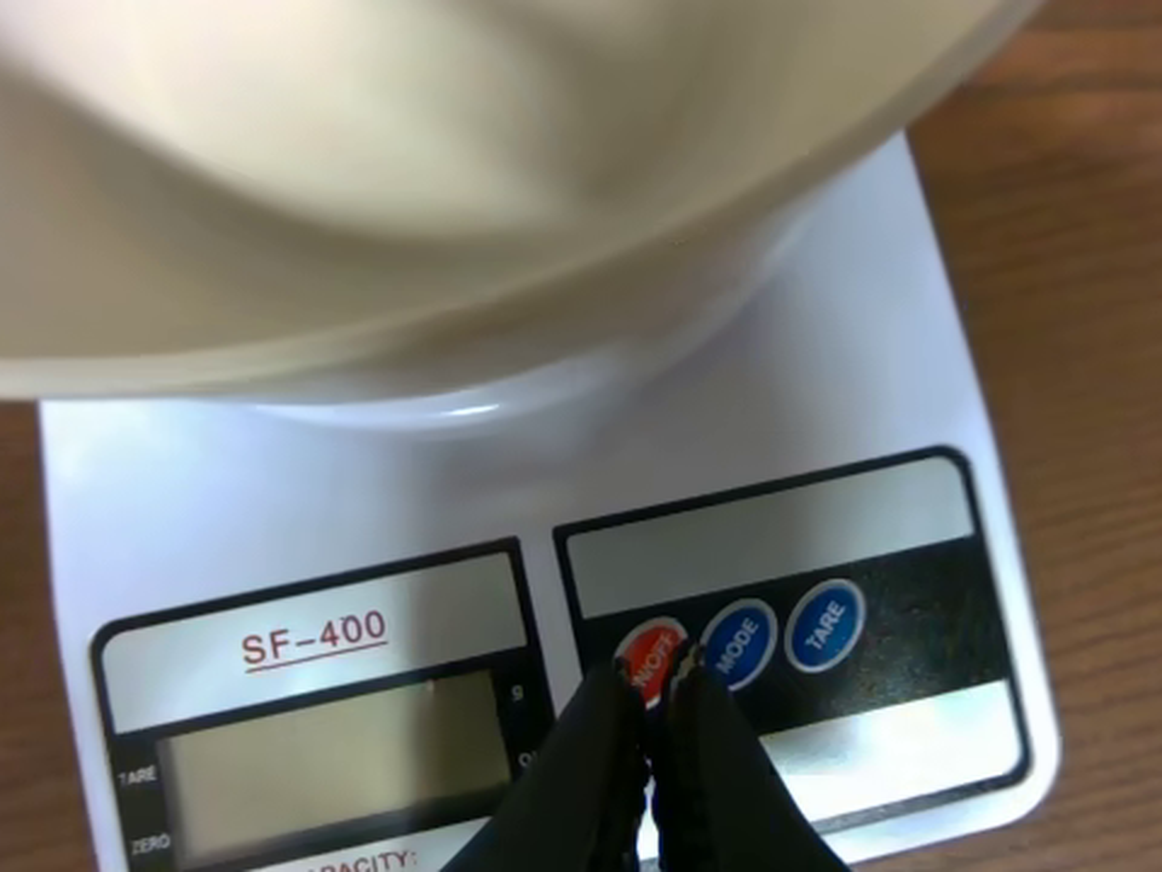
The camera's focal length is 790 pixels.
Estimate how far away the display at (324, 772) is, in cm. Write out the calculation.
True size ≈ 5.1 cm
Edge pixels: (172, 802), (502, 739)
Apparent size = √((502 − 172)² + (802 − 739)²) = 336 px
Distance from the camera = focal length × true size / apparent size = 790 × 5.1 / 336 = 12.0 cm
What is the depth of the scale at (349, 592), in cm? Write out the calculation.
True size ≈ 15.0 cm
Edge pixels: (70, 711), (998, 470)
Apparent size = √((998 − 70)² + (711 − 470)²) = 959 px
Distance from the camera = focal length × true size / apparent size = 790 × 15.0 / 959 = 12.4 cm
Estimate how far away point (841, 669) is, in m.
0.124
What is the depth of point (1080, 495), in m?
0.147
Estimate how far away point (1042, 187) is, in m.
0.158
